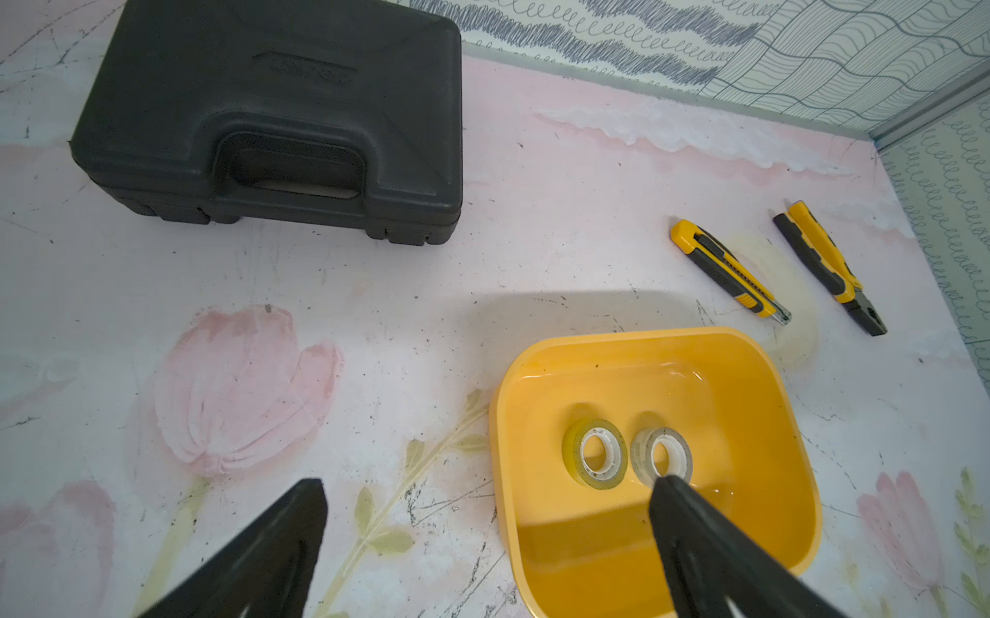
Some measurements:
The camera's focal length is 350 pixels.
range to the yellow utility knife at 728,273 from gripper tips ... 14.9 inches.
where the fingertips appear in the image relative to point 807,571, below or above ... Above.
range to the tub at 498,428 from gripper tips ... 4.7 inches.
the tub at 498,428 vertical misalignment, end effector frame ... Down by 2.9 inches.
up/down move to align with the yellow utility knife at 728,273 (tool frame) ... Down by 2.1 inches.
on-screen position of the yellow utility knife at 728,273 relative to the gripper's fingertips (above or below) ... Above.
